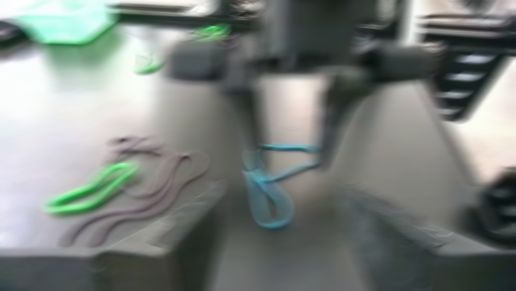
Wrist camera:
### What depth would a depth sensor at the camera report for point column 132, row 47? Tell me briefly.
Depth: 49.0 cm.

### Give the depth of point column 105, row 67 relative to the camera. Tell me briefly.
Around 43.3 cm.

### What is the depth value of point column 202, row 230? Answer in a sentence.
It's about 7.7 cm away.

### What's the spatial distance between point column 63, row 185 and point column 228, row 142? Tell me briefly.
~17.1 cm

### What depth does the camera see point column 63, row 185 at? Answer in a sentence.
It's roughly 25.6 cm from the lens.

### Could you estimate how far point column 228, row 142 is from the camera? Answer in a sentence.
It's 30.5 cm away.

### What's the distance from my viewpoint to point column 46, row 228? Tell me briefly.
About 22.3 cm from the camera.

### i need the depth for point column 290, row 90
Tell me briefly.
39.1 cm.

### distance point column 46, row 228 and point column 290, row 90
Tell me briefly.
32.5 cm

